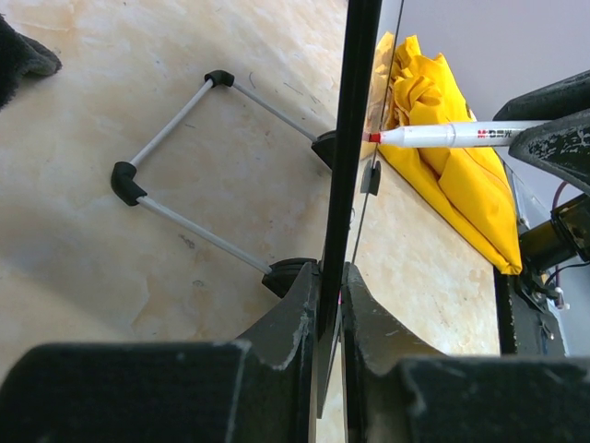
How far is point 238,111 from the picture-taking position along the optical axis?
0.32m

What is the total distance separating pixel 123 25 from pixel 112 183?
0.14 meters

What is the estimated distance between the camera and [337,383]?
24.5 cm

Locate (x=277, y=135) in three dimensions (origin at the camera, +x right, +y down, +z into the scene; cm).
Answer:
(-1.3, -7.2, 33.6)

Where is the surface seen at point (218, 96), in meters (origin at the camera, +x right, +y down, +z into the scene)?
(-0.058, -0.096, 0.313)

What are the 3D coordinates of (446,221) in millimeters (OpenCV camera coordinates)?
(185, -1, 471)

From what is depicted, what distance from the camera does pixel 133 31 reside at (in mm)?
288

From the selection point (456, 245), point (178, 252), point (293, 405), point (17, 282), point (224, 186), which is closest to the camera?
point (293, 405)

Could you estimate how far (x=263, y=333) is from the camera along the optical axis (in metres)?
0.09

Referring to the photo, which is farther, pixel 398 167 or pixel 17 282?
pixel 398 167

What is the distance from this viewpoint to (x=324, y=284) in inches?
4.47

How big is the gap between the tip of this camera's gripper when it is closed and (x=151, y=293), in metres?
0.10

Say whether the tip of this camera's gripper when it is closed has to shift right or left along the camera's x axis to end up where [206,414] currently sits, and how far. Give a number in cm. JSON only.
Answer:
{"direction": "left", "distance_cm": 2.1}

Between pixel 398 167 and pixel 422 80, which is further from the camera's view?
pixel 422 80

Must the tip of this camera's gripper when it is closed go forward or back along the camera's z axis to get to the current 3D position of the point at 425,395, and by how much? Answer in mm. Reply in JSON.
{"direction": "back", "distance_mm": 113}

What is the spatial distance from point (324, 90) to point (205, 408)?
434 mm

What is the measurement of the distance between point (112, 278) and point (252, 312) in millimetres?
76

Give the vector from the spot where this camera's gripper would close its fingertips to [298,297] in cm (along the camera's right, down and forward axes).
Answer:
(-1.2, 0.3, -3.3)

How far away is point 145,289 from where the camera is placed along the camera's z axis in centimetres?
20.0

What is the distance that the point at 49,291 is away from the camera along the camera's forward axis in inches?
6.88

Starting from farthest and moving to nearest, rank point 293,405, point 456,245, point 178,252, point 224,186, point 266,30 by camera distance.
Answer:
point 456,245 > point 266,30 > point 224,186 > point 178,252 > point 293,405

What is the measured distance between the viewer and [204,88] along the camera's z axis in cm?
30.3

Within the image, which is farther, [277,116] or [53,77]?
[277,116]

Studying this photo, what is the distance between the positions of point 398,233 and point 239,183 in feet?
0.59

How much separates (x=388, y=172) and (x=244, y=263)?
0.809 ft

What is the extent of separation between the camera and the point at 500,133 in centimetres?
15.1

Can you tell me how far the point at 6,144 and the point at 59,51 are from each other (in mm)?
77
